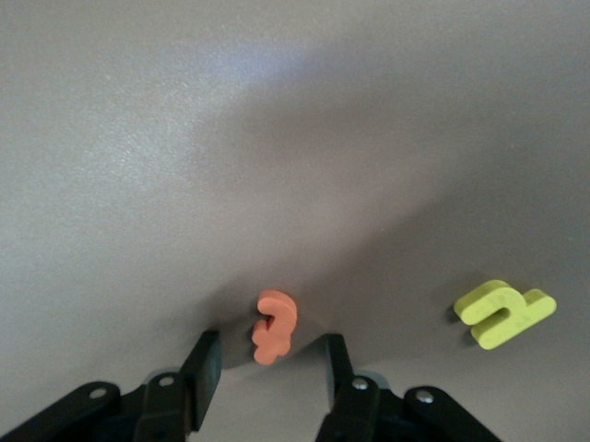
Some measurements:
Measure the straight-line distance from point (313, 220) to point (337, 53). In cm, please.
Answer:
6.1
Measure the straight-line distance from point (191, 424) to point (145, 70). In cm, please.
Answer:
12.6
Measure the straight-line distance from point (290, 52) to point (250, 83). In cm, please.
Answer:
1.8
